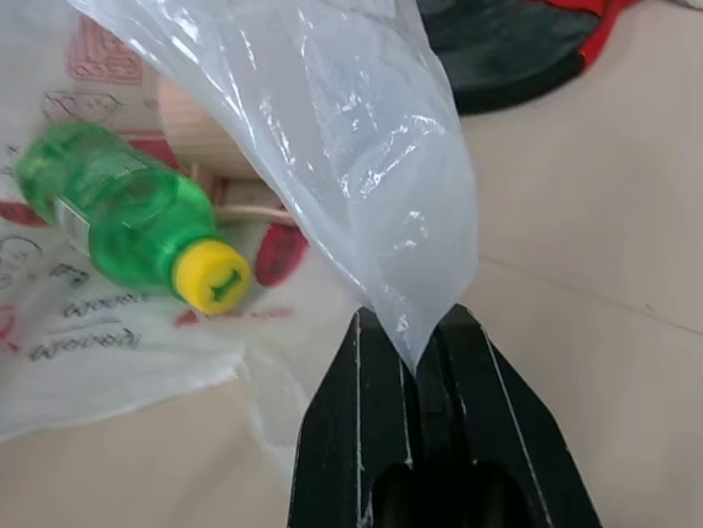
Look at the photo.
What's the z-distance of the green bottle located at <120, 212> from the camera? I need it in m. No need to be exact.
0.20 m
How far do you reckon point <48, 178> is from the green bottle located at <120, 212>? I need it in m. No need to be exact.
0.05 m
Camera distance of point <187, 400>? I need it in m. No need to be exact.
0.19 m
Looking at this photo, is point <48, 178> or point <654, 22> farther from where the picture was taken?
Point <654, 22>
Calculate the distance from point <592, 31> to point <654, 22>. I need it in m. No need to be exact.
0.07 m
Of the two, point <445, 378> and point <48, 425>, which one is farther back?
Point <48, 425>
